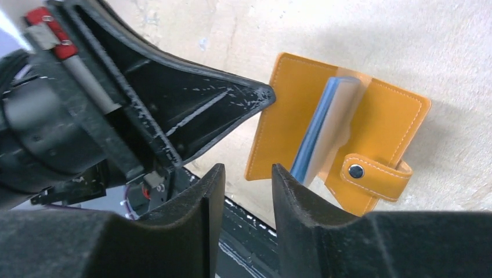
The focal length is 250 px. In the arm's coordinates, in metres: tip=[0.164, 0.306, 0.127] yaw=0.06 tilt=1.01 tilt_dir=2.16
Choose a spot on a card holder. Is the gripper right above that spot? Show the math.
Card holder: at (366, 173)
Where the gripper would land: (326, 151)
Gap right in the image ~ 0.054 m
Gap up in the image ~ -0.004 m
Image right, in the arm's axes = (cos(yaw), sin(yaw)) = (cos(0.06), sin(0.06)) = (0.998, 0.060)
Image up, in the arm's axes = (-sin(yaw), cos(yaw)) = (-0.060, 0.998)
Move = gap right * image right + gap up * image up = 0.054 * (0.998, 0.060) + (-0.004) * (-0.060, 0.998) = (0.054, -0.001) m
Goal = tip + move = (0.164, 0.306) + (0.054, -0.001) = (0.218, 0.305) m
Distance to move = sqrt(0.054**2 + (-0.001)**2) = 0.054 m
Lined up (within 0.02 m)? 0.054 >= 0.02, so no
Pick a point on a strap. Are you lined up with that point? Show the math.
Strap: at (382, 179)
Where the gripper would land: (326, 151)
Gap right in the image ~ 0.062 m
Gap up in the image ~ -0.008 m
Image right, in the arm's axes = (cos(yaw), sin(yaw)) = (cos(0.06), sin(0.06)) = (0.998, 0.060)
Image up, in the arm's axes = (-sin(yaw), cos(yaw)) = (-0.060, 0.998)
Move = gap right * image right + gap up * image up = 0.062 * (0.998, 0.060) + (-0.008) * (-0.060, 0.998) = (0.062, -0.004) m
Goal = tip + move = (0.164, 0.306) + (0.062, -0.004) = (0.226, 0.302) m
Distance to move = sqrt(0.062**2 + (-0.004)**2) = 0.062 m
Lined up (within 0.02 m)? 0.062 >= 0.02, so no
